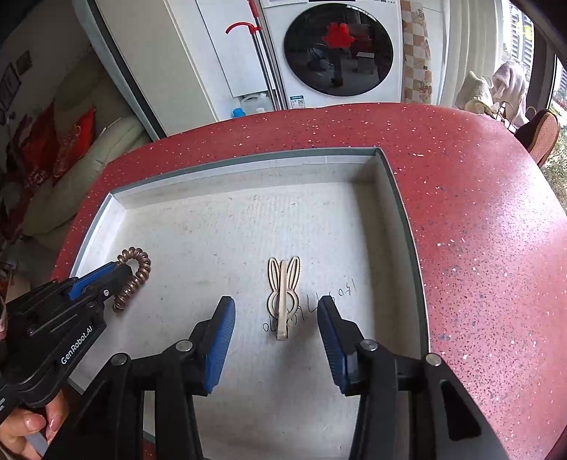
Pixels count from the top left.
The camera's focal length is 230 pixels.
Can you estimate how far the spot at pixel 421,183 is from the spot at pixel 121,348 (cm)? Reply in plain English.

About 30.0 cm, straight-line.

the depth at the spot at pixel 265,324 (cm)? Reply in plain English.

Estimated at 13.3 cm.

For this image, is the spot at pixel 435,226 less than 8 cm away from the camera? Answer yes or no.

no

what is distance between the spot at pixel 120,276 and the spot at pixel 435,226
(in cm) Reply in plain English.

It's about 25.5 cm.

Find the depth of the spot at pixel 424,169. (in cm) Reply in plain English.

The depth is 18.5 cm.

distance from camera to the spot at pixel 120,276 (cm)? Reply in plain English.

It's 14.7 cm away.

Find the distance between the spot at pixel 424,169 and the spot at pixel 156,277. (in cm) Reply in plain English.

Around 26.5 cm.

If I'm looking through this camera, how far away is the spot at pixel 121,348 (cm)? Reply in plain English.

Maybe 13.5 cm.

